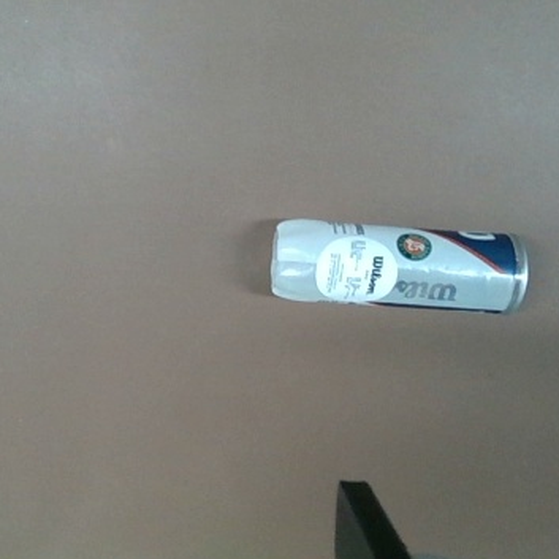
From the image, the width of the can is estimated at 0.070 metres.
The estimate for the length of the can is 0.218 metres.
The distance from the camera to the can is 0.531 metres.
